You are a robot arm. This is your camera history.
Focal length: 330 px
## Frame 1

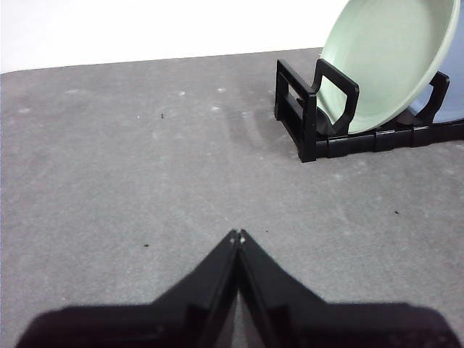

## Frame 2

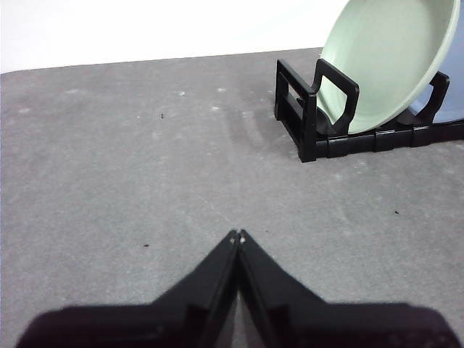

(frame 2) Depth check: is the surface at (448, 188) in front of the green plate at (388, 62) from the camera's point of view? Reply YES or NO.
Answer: YES
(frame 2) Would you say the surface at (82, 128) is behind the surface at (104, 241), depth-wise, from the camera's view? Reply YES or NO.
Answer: YES
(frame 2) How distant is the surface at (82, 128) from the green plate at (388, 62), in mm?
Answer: They're about 384 mm apart.
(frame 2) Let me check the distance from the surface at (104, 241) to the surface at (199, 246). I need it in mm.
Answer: About 80 mm, straight-line.
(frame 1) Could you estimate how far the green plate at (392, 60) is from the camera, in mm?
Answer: Estimated at 357 mm.
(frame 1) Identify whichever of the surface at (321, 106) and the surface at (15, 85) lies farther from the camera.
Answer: Probably the surface at (15, 85).
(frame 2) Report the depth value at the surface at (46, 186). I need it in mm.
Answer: Looks like 336 mm.
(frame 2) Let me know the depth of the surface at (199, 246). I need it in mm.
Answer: I'd say 266 mm.
